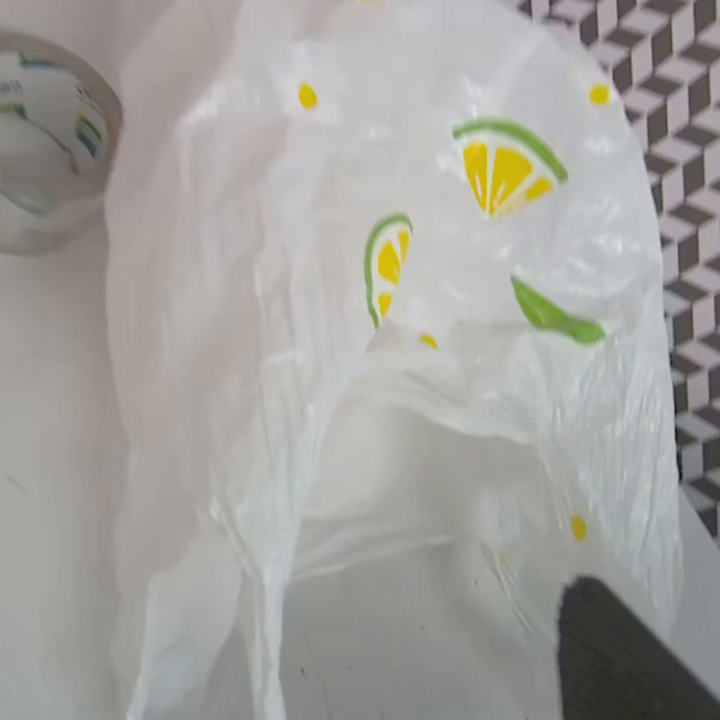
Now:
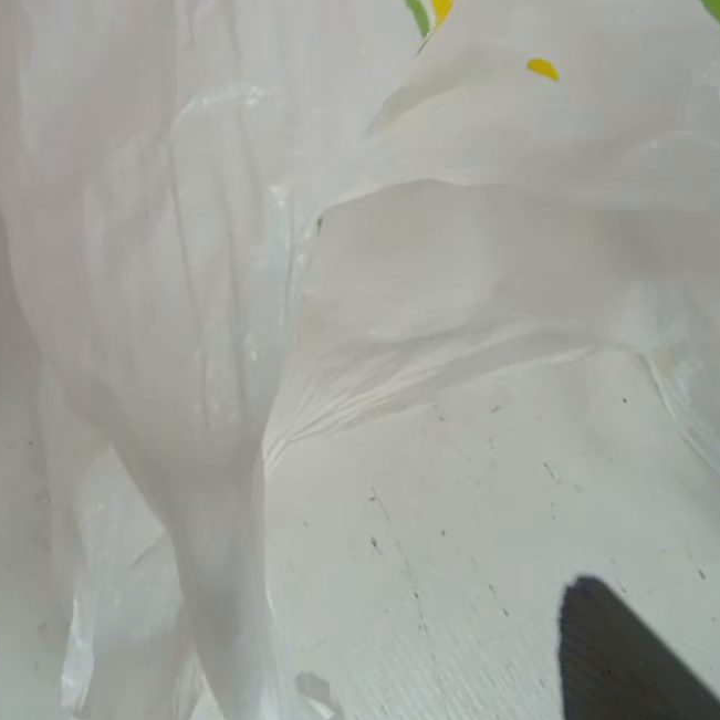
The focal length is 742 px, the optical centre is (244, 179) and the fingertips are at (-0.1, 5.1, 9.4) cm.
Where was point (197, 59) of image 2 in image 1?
[271, 335]
